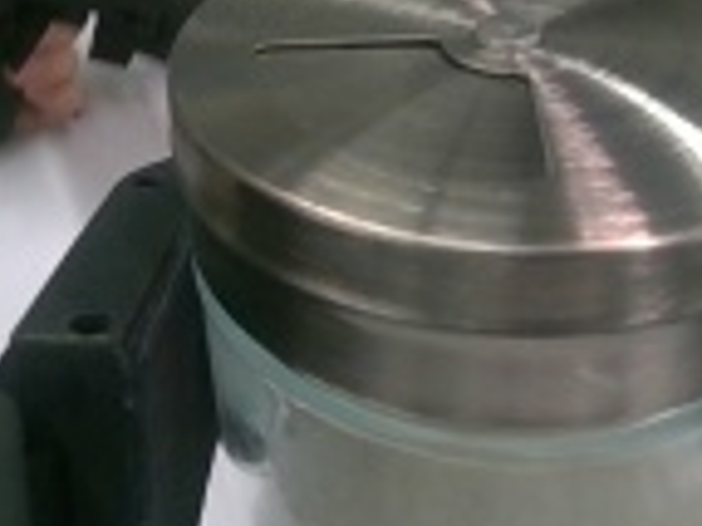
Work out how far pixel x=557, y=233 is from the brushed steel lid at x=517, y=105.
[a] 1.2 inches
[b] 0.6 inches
[b]
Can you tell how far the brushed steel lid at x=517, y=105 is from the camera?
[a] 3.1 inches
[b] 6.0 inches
[a]
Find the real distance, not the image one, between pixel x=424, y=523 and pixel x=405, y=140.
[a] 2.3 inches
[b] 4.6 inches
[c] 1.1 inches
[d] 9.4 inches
[c]
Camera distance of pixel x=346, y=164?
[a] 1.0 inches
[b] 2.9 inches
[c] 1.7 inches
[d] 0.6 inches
[b]
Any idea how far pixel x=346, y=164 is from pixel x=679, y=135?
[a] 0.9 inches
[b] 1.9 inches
[a]
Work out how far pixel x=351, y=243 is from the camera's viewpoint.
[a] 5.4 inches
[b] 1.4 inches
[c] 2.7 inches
[c]
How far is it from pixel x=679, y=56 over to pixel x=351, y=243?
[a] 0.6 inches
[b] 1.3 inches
[b]
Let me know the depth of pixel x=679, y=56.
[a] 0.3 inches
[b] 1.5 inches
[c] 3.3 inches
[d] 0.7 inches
[c]
